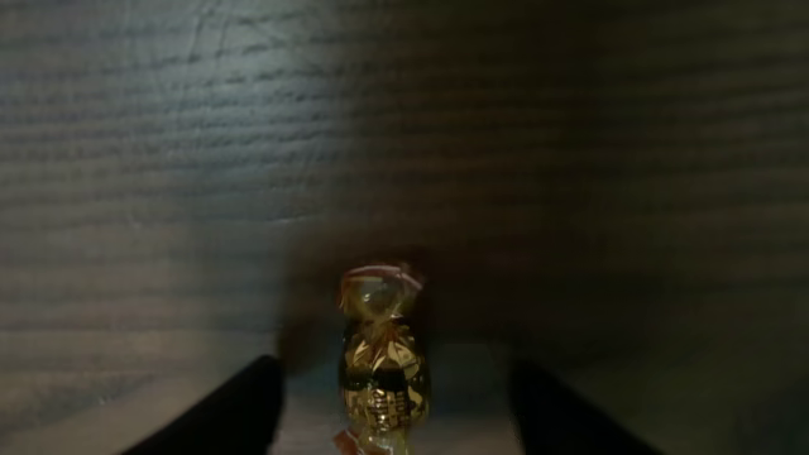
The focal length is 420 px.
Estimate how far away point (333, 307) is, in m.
0.09
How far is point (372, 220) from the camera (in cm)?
8.4
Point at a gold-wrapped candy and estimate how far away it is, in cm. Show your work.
Location: (383, 360)
Endpoints: (341, 358), (424, 360)
Size in the image = √((424 - 341)² + (360 - 358)²) = 83 px
True size ≈ 1.8 cm
Distance = focal length × true size / size in the image = 420 × 1.8 / 83 = 9.1 cm
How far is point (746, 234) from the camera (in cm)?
8.4
